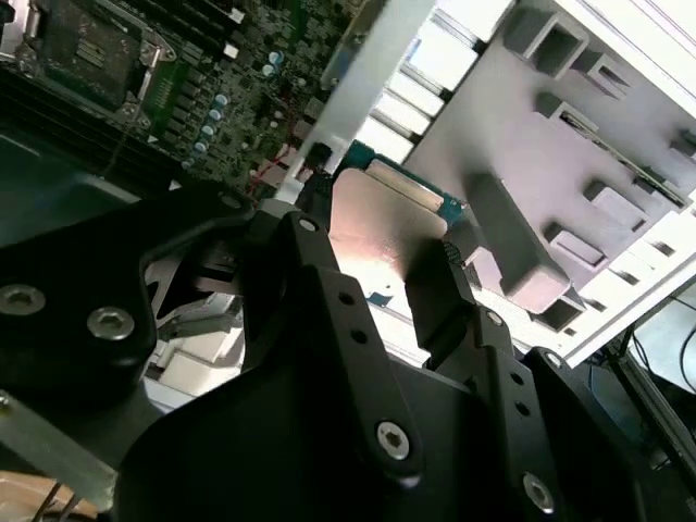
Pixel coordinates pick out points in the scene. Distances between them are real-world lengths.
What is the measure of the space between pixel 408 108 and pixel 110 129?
228 mm

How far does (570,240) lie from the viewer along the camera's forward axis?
1.221 feet

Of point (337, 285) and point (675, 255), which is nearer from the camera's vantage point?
point (337, 285)

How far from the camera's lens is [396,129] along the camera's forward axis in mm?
344

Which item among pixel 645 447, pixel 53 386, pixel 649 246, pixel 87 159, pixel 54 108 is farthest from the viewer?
pixel 645 447

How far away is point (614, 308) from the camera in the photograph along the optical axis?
1.427 feet

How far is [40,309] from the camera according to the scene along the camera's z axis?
6.1 cm

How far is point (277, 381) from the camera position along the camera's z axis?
73mm

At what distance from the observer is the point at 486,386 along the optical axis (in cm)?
8.9

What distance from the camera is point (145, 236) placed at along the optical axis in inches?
3.29

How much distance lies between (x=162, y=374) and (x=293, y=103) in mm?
202

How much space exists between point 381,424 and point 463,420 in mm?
25

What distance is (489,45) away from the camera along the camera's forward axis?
305mm

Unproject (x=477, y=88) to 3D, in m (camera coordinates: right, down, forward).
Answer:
(0.098, -0.127, 0.320)

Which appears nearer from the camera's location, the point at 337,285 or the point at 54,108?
the point at 337,285

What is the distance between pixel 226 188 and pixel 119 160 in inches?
10.98

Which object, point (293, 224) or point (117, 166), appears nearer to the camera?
point (293, 224)

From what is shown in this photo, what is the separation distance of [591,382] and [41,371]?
1.95 metres

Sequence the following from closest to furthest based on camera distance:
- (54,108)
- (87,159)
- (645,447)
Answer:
(54,108)
(87,159)
(645,447)

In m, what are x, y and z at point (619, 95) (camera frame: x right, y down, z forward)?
(0.190, -0.114, 0.297)

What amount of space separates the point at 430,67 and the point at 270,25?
11.8 centimetres

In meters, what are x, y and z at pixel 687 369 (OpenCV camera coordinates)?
(1.170, 0.378, 1.460)

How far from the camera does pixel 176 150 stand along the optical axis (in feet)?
1.10
